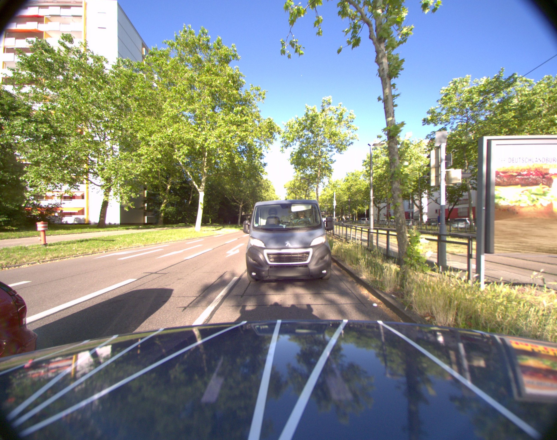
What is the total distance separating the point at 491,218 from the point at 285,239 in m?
3.59

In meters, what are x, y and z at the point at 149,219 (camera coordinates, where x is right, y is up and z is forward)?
(-28.38, 0.50, 42.55)

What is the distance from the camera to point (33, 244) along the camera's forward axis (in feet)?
36.3

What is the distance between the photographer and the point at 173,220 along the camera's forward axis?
3577 centimetres

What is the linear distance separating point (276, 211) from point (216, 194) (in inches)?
2033

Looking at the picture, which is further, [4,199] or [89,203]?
[89,203]

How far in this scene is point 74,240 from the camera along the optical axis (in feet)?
42.6

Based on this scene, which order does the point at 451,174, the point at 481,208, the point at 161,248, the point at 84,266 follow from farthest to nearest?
the point at 161,248 → the point at 84,266 → the point at 451,174 → the point at 481,208

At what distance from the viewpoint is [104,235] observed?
15.4 m

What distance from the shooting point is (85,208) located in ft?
117

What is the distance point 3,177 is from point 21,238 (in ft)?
15.5

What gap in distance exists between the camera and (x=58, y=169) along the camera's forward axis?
14.2m

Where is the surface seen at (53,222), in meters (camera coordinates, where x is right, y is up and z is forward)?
(-20.37, -0.07, 17.61)

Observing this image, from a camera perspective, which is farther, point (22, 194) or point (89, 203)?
point (89, 203)

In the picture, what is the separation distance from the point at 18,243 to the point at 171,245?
770 cm

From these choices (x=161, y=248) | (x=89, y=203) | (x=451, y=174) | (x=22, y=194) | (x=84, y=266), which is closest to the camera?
(x=451, y=174)

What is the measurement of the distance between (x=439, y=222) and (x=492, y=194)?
8.73 feet

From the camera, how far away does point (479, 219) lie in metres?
3.31

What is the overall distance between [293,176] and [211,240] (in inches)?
574

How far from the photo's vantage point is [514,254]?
3.18 meters

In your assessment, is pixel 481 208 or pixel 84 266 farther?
pixel 84 266

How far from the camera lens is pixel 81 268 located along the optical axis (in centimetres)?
767

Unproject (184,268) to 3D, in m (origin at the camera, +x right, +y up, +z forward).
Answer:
(-3.56, -1.74, 7.30)
